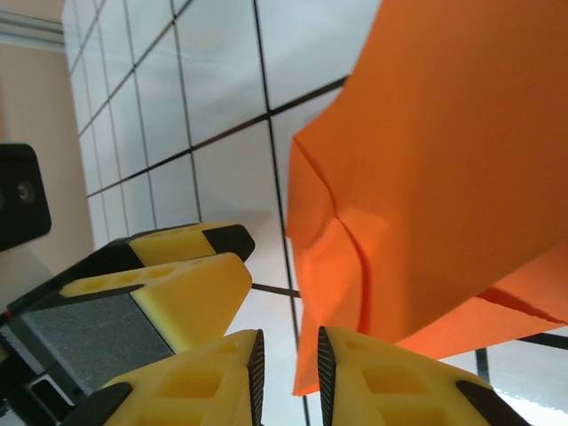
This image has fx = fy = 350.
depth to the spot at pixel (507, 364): 5 inches
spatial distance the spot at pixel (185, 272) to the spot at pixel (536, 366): 5 inches
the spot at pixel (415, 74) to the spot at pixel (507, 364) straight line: 4 inches
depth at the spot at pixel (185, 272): 5 inches
